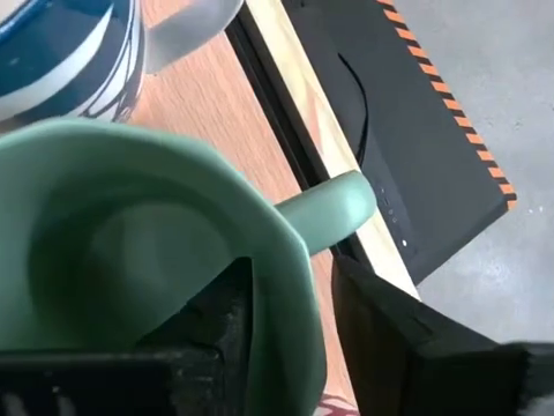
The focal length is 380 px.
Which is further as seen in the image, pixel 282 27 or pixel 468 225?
pixel 468 225

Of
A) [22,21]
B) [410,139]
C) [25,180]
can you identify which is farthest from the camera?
[410,139]

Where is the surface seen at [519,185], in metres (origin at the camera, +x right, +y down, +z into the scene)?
(0.732, -0.068, 1.156)

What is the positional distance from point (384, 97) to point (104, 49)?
1.082 metres

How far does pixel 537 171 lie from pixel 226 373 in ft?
4.497

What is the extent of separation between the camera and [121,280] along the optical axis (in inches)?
4.96

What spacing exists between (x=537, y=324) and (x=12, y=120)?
1428mm

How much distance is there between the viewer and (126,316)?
0.416 feet

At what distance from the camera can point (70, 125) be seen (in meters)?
0.075

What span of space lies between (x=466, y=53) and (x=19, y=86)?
1296 mm

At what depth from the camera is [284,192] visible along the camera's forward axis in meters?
0.175

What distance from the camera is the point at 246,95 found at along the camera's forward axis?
171 millimetres

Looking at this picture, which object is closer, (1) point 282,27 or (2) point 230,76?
(2) point 230,76

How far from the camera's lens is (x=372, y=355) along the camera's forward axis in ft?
0.253

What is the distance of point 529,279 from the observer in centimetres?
116.1

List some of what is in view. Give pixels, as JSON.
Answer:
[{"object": "green mug", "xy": [104, 250]}]

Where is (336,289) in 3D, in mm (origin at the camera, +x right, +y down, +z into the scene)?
(15, 21, 98)

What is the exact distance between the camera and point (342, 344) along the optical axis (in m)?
0.095
